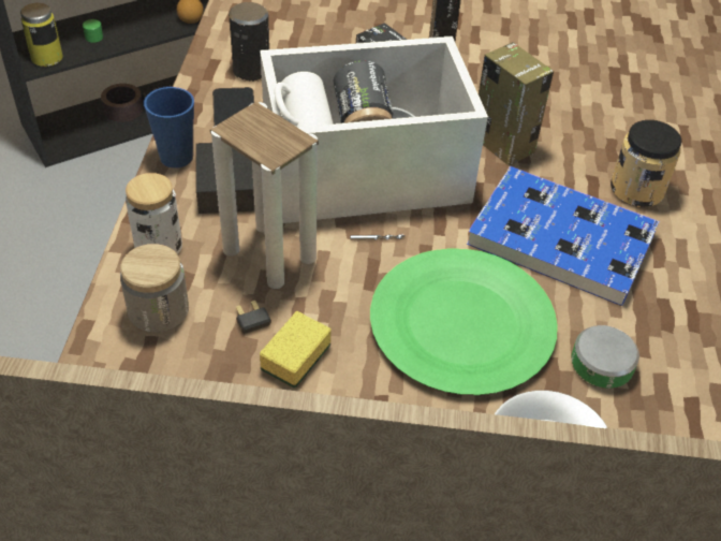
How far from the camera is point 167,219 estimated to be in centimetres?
129.8

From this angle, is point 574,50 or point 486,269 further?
point 574,50

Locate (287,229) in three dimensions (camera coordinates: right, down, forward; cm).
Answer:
(-11.0, -6.2, 141.0)

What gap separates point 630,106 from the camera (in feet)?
5.403

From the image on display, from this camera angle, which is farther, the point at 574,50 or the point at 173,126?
the point at 574,50

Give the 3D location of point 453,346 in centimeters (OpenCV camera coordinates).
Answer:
(12.5, 10.2, 126.9)

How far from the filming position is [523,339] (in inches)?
50.25

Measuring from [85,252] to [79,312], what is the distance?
36.78 inches

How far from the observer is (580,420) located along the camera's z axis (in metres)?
1.187

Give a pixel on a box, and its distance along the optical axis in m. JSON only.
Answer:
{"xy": [513, 101], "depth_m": 1.445}

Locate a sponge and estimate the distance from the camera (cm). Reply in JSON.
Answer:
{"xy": [295, 349], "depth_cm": 121.4}

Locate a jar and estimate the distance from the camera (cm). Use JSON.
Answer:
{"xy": [153, 211], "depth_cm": 127.9}

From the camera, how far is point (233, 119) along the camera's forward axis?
4.025ft

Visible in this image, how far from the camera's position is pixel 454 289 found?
1.338 meters

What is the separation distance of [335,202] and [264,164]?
0.251 meters

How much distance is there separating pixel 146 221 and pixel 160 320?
0.141 m

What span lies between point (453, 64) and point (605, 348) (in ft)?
1.626

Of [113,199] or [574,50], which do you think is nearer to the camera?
[574,50]

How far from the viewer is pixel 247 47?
62.66 inches

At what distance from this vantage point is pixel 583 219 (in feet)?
4.625
